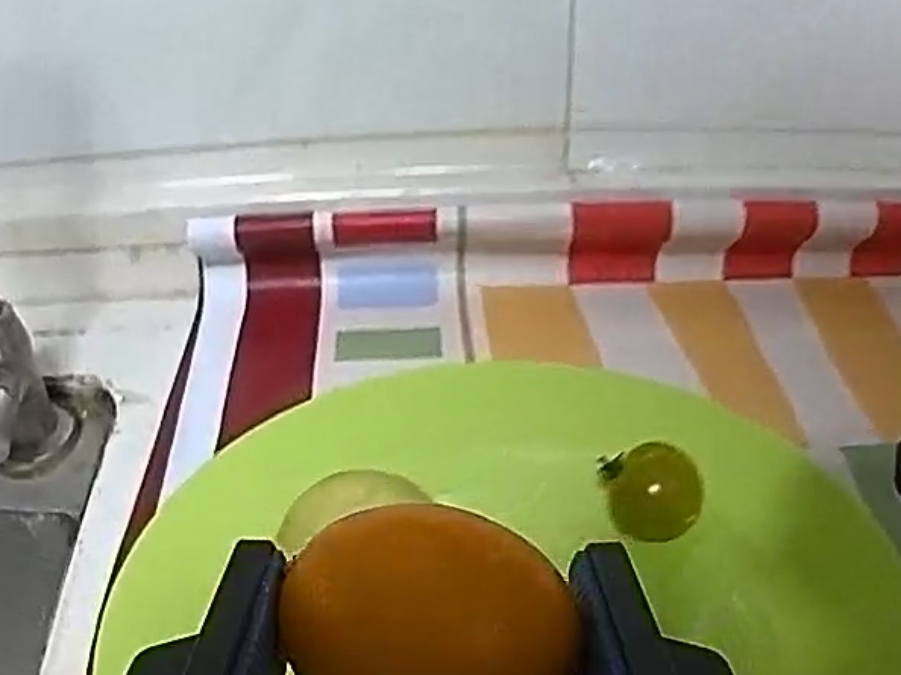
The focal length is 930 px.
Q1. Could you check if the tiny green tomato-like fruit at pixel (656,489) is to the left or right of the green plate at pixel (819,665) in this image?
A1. Left

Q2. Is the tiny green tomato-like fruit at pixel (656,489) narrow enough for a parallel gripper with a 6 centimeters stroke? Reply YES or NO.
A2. YES

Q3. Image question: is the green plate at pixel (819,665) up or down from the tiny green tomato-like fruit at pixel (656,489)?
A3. Down

